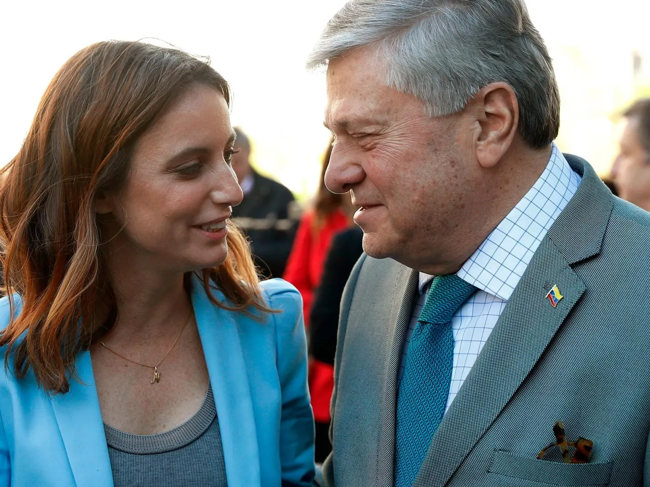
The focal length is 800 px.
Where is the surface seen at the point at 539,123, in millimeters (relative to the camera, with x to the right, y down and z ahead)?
(515, -290, 1940)

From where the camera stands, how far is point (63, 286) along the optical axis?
2.12 m

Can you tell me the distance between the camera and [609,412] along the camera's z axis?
5.44 ft

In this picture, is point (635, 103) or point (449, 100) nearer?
point (449, 100)

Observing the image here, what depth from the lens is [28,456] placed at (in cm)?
196

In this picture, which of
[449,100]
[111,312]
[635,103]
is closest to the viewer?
[449,100]

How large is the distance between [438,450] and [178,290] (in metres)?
0.97

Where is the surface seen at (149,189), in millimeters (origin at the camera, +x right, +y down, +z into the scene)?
(-465, -143, 2100)

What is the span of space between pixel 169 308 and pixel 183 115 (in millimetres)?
590

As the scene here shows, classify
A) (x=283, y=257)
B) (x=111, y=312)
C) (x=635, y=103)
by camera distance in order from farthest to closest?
(x=283, y=257), (x=635, y=103), (x=111, y=312)

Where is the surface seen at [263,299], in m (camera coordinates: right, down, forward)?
(-0.19, 0.17, 2.46)

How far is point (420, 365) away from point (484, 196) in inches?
17.3

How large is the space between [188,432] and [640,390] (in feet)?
3.80

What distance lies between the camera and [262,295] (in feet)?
8.09

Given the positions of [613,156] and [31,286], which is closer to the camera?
[31,286]

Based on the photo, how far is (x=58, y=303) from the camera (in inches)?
82.4

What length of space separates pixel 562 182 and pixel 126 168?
112cm

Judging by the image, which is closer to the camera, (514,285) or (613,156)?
(514,285)

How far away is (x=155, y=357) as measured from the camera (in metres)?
2.28

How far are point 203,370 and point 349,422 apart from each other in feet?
1.52

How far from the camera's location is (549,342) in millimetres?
1753

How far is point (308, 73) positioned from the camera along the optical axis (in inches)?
84.8

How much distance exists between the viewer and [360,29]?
195cm
